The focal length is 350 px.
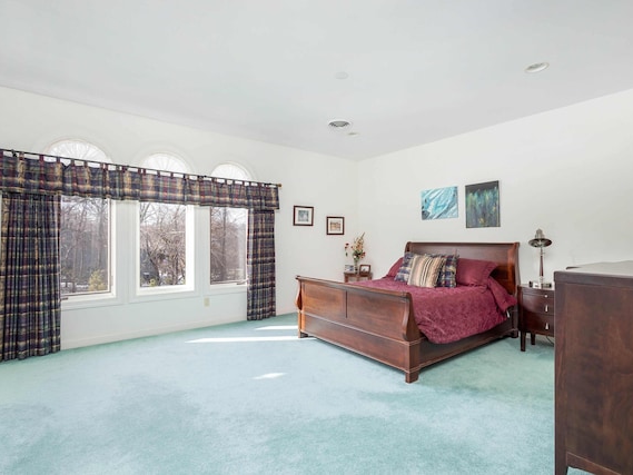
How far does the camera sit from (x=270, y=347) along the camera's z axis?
388cm

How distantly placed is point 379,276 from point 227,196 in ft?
9.59

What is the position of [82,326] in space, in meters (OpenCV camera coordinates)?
(-2.59, 0.99, 3.92)

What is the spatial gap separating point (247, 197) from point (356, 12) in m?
3.12

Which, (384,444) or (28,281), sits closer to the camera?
(384,444)

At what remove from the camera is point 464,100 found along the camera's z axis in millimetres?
3725

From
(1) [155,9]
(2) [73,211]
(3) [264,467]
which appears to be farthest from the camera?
(2) [73,211]

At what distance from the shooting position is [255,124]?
177 inches

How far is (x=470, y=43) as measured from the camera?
8.79 ft

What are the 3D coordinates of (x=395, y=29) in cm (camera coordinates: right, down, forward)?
(57, -149, 252)

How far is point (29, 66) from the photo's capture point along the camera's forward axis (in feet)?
10.1

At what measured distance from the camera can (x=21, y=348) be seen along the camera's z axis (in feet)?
11.4

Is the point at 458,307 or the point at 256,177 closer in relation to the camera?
the point at 458,307

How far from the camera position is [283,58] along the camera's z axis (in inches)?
115

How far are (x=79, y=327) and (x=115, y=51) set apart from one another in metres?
2.89

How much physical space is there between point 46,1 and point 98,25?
30 cm

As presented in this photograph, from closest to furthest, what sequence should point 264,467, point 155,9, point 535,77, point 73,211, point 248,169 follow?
point 264,467 → point 155,9 → point 535,77 → point 73,211 → point 248,169

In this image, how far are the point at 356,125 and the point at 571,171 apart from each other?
8.17 feet

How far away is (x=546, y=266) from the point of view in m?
4.04

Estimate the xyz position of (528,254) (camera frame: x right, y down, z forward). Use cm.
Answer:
(255, 20, 421)

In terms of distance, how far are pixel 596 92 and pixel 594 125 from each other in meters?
0.33

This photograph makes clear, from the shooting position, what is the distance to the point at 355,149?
5.73 m

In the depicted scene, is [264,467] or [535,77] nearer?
[264,467]
